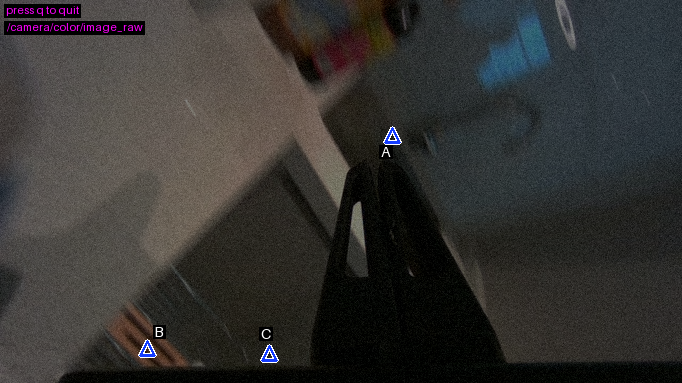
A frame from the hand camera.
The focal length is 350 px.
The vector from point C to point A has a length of 637 millimetres.
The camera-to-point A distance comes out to 951 millimetres.
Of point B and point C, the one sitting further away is point C.
